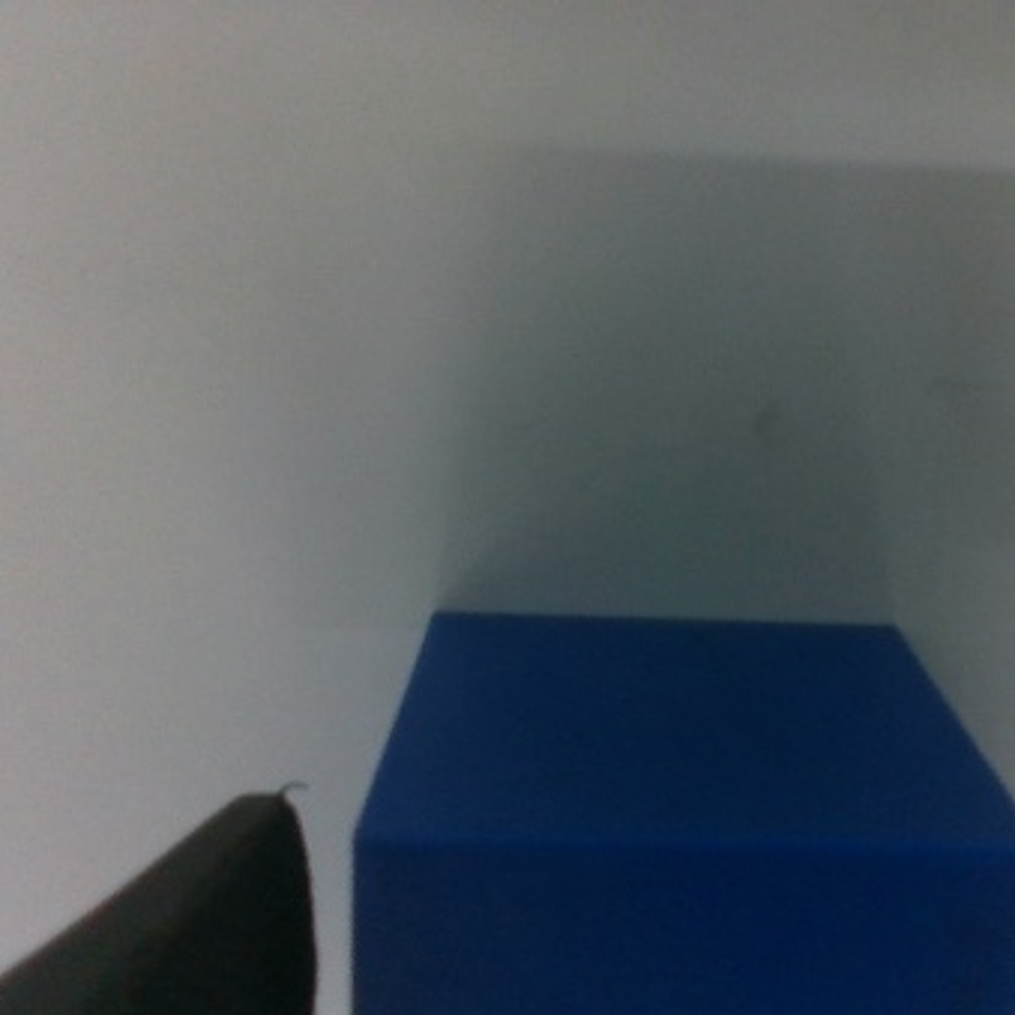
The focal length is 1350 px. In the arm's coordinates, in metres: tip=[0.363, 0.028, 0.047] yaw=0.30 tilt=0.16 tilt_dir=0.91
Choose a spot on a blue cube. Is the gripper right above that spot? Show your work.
Blue cube: pixel (690, 854)
Going straight down, the gripper lands at: (717, 892)
Error right in the image ≈ -0.003 m
Error up in the image ≈ 0.009 m
Image right, in the arm's axes = (cos(yaw), sin(yaw)) = (cos(0.30), sin(0.30)) = (0.955, 0.296)
Image up, in the arm's axes = (-sin(yaw), cos(yaw)) = (-0.296, 0.955)
Move = error right × image right + error up × image up = -0.003 × (0.955, 0.296) + 0.009 × (-0.296, 0.955) = (-0.006, 0.008) m
New position = tip + move = (0.363, 0.028) + (-0.006, 0.008) = (0.357, 0.036) m
Length of the move = √((-0.006)² + 0.008²) = 0.010 m
Lined up (within 0.02 m)? 0.010 < 0.02, so yes
